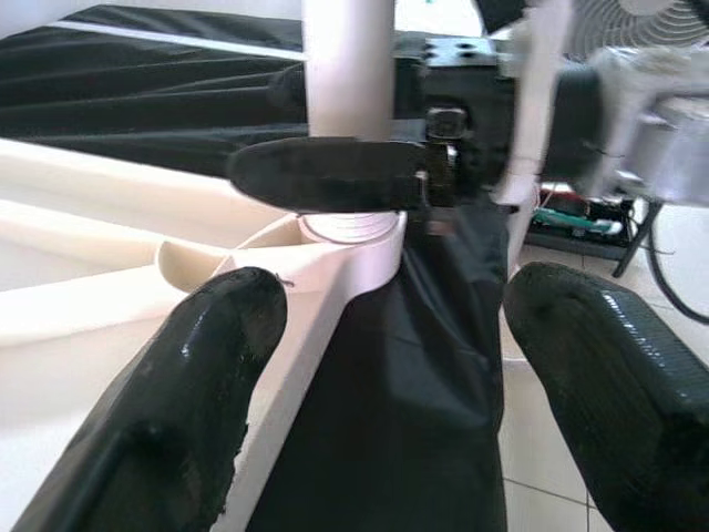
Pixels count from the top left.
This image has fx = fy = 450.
In the comparison between the spot at (346, 200) and the spot at (377, 416), the closer to the camera is the spot at (346, 200).
The distance from the spot at (211, 344) to the spot at (356, 343) is 19.1 cm.
From the viewpoint of this photo, the spot at (563, 409) is 7.7 cm away.
The spot at (624, 292) lies at roughly 7.4 cm from the camera.
The spot at (356, 343) and the spot at (211, 344) differ in depth, and the closer of them is the spot at (211, 344).
